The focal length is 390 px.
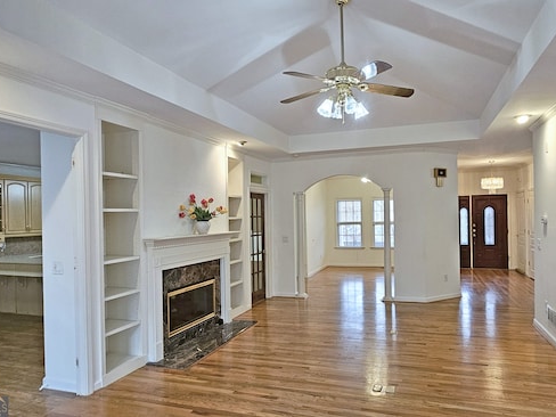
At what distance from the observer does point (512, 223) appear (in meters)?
9.90

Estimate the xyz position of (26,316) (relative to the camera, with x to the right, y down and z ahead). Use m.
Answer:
(-4.07, 1.75, 6.71)

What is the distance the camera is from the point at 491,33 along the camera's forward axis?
309 centimetres

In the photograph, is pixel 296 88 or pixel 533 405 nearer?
pixel 533 405

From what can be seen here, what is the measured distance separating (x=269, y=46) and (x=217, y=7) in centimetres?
87

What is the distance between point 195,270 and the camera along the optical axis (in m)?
5.19

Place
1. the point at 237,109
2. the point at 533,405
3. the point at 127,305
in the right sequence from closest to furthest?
the point at 533,405 → the point at 127,305 → the point at 237,109

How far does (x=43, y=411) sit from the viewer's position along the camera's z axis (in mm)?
3357

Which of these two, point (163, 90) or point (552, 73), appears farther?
point (163, 90)

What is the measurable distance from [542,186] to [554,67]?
221 cm

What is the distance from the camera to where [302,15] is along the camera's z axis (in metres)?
3.45

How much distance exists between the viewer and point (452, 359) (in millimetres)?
4006

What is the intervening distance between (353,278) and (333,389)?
20.3 ft

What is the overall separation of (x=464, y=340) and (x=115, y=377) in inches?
154

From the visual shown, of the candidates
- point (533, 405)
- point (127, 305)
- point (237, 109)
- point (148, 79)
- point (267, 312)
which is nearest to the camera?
point (533, 405)

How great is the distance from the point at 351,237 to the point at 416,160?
17.2ft

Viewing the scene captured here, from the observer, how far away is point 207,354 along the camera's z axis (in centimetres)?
451

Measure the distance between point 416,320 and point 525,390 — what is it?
2.29 metres

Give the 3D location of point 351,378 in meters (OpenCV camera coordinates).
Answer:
(0.70, 1.62, 3.66)

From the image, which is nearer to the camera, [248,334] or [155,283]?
[155,283]

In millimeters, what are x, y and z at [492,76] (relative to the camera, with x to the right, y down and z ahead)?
(2318, -1421, 4014)

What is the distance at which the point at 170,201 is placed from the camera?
15.7ft

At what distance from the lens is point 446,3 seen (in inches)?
113
